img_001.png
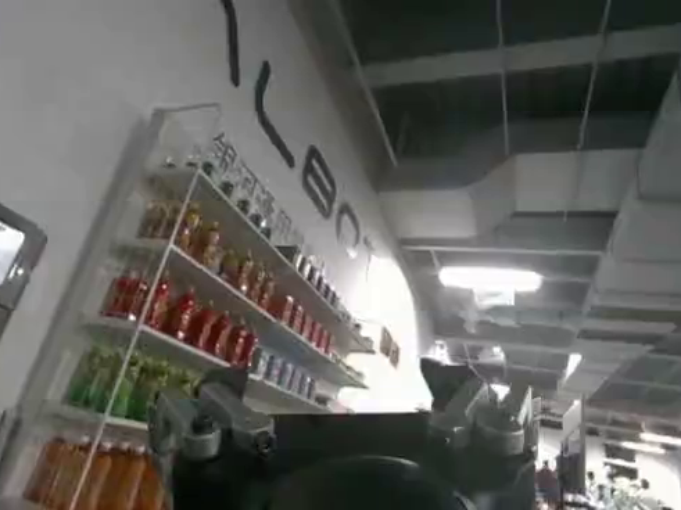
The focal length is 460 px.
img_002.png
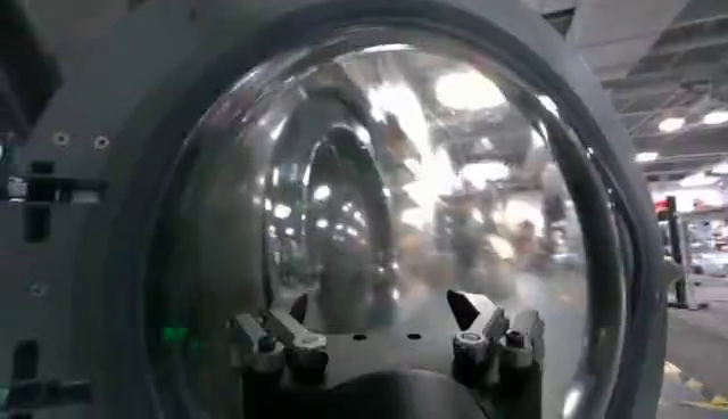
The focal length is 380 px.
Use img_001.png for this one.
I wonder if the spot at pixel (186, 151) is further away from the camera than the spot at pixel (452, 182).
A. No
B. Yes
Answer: A
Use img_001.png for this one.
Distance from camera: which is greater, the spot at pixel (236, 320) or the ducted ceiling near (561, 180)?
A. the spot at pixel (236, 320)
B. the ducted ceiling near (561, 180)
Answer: B
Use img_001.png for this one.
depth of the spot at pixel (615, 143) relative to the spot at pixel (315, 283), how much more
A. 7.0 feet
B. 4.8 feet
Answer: B
